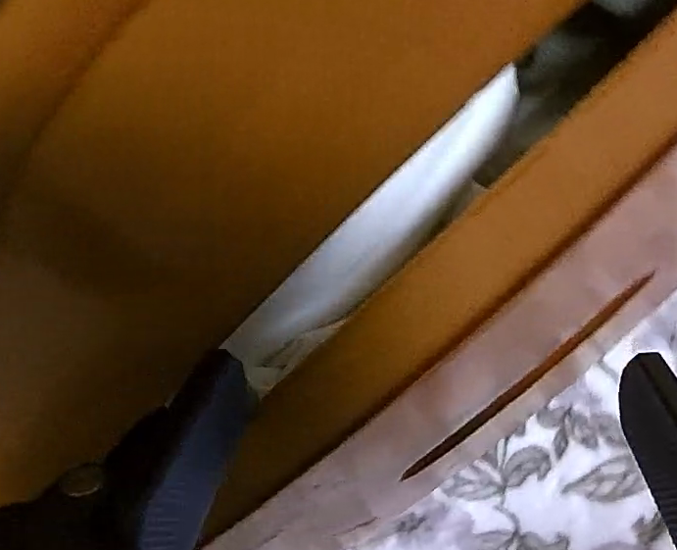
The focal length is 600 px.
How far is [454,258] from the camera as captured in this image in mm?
83

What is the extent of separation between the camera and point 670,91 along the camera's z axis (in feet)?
0.235

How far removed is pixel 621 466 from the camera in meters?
0.296

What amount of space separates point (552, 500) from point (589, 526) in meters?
0.027

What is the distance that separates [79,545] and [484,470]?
0.995ft

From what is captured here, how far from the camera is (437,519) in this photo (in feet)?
1.146

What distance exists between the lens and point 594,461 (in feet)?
1.000

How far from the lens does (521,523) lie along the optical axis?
1.052ft

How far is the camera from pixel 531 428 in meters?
0.328

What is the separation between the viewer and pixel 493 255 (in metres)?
0.082

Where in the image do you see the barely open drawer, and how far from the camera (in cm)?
(631, 158), 7.5 cm

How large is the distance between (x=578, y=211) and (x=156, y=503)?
74 mm

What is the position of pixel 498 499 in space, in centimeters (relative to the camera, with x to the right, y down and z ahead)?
(9.0, 13.5, 33.1)

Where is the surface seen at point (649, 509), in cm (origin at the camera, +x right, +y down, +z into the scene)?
(16.4, 13.5, 28.2)
